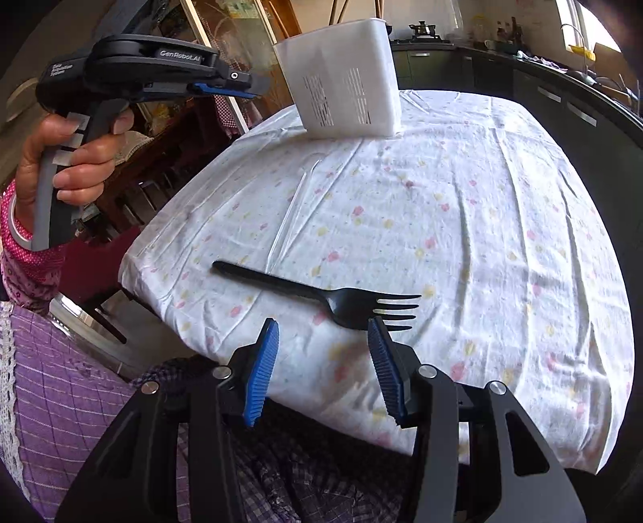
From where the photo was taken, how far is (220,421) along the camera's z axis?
0.177 feet

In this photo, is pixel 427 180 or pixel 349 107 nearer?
pixel 427 180

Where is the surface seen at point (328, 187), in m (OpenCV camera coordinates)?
(0.009, -0.077, 0.235)

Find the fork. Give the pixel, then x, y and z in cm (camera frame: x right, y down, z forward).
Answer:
[322, 296], at (0.2, 1.9, 15.5)

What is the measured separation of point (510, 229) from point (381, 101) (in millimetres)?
206

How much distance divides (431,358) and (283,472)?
0.204 m

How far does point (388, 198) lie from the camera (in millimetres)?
201

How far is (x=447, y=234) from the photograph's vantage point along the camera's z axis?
15.9 centimetres

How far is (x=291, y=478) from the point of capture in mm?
181

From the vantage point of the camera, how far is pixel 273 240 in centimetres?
20.7

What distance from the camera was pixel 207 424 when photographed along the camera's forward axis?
0.169ft

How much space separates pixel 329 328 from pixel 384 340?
2.00 inches

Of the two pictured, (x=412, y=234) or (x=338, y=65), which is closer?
(x=412, y=234)

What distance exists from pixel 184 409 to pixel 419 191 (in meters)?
0.215

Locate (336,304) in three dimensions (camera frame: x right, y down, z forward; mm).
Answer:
(10, 23, 148)

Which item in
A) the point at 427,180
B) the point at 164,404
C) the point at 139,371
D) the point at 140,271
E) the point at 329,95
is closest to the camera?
the point at 164,404

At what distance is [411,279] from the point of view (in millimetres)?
146

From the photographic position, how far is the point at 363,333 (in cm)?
13.3
